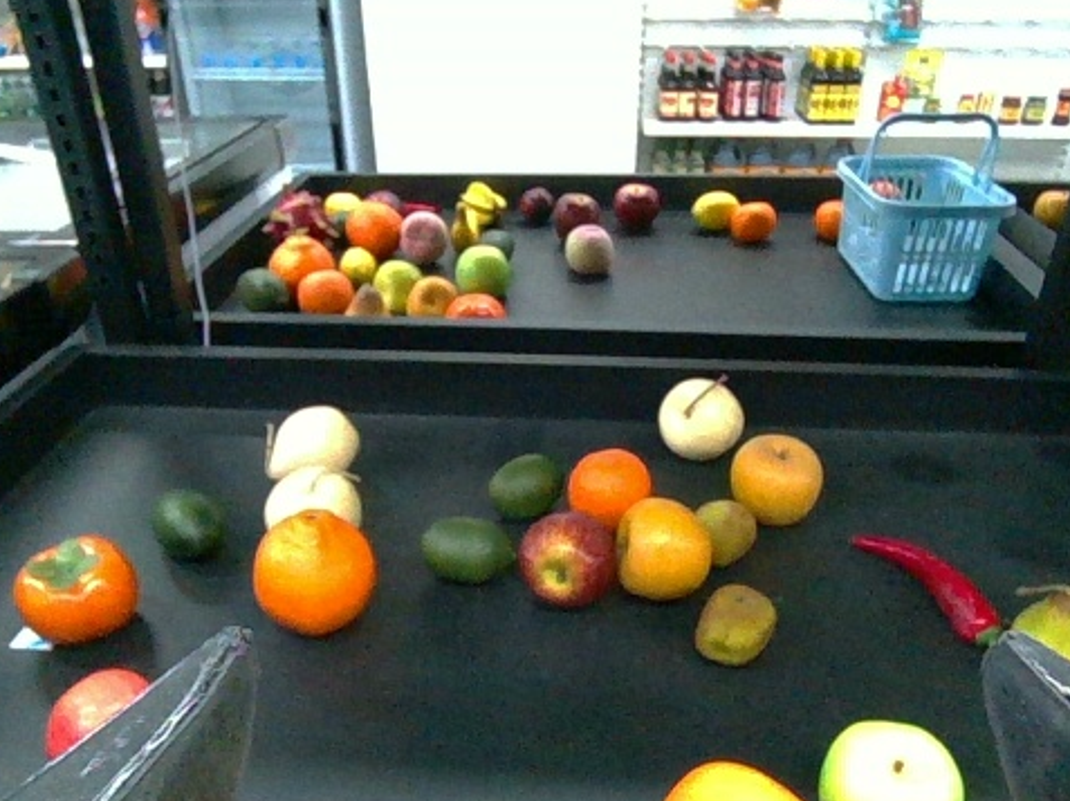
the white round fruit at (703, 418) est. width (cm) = 9.0
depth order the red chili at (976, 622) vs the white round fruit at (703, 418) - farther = white round fruit
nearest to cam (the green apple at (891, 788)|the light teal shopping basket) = green apple
